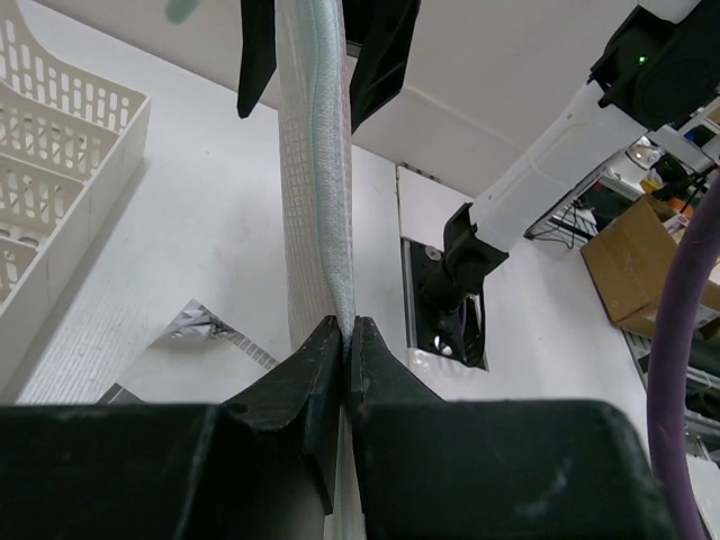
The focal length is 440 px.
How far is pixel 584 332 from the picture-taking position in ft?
2.577

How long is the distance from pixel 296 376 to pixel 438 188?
788 mm

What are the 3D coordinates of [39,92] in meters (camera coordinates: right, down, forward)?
(-0.360, -0.204, 0.486)

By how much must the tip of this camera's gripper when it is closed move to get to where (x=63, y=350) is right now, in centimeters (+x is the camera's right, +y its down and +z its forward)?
(-25.3, 4.8, 22.7)

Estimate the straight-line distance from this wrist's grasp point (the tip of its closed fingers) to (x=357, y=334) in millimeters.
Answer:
29

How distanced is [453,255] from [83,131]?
1.391 feet

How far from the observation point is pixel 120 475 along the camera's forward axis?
0.030 meters

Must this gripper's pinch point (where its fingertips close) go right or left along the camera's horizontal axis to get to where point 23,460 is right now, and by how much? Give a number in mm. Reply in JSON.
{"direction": "left", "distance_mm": 18}

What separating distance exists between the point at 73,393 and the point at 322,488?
36.5 centimetres

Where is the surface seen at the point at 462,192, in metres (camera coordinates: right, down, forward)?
(0.198, -0.165, 0.875)

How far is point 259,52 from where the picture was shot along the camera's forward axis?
283 mm

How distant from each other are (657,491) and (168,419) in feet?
0.117

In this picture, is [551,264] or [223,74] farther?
[551,264]

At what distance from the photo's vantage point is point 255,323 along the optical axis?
48.3 centimetres

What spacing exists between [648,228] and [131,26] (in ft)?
3.096

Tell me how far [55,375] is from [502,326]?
0.571 meters

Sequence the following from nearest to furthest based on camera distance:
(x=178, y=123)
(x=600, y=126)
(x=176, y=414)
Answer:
(x=176, y=414) < (x=600, y=126) < (x=178, y=123)

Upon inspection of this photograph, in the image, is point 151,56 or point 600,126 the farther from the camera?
point 151,56

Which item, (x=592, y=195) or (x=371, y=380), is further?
(x=592, y=195)

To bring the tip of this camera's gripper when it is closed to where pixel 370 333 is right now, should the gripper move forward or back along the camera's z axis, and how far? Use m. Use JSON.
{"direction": "back", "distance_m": 0.028}

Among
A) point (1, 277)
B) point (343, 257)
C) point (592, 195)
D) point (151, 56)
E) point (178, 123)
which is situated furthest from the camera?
point (592, 195)

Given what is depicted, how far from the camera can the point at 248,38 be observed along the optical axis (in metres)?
0.277

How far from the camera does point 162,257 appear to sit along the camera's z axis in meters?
0.477

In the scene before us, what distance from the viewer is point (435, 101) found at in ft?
2.421

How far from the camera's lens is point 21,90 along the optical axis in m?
0.481

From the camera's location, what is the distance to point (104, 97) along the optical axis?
48.5 cm

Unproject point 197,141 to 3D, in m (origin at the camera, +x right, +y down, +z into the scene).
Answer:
(-0.231, -0.188, 0.610)
